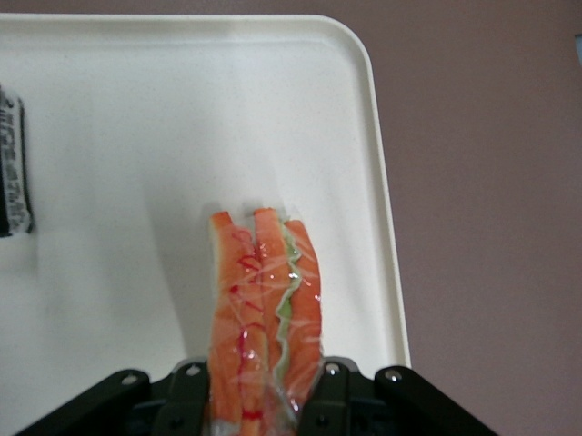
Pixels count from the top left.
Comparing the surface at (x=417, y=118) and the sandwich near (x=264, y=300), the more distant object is the surface at (x=417, y=118).
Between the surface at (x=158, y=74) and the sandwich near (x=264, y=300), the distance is 15 cm.
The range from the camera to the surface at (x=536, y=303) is 25 cm.
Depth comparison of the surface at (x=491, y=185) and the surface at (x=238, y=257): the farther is the surface at (x=491, y=185).
